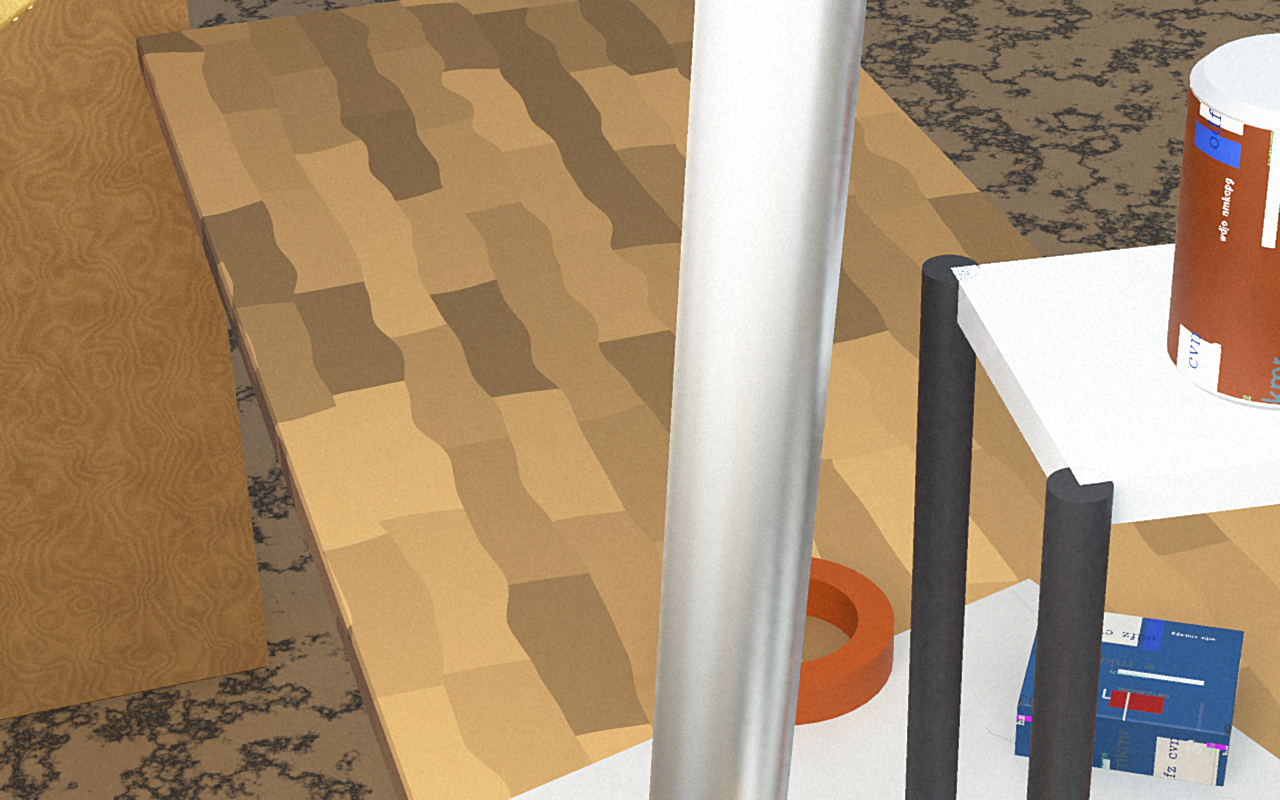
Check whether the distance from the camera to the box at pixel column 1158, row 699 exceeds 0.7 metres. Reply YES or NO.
YES
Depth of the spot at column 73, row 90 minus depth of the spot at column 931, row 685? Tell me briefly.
Roughly 1.043 metres farther from the camera.
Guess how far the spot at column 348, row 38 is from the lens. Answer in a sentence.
The spot at column 348, row 38 sits about 2.002 metres away.
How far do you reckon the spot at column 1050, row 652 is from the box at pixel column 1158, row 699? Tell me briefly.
Close to 0.365 metres.
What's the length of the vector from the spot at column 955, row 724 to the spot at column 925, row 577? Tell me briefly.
Around 0.077 metres, point to point.
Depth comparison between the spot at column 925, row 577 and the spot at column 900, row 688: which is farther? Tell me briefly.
Looks like the spot at column 900, row 688.
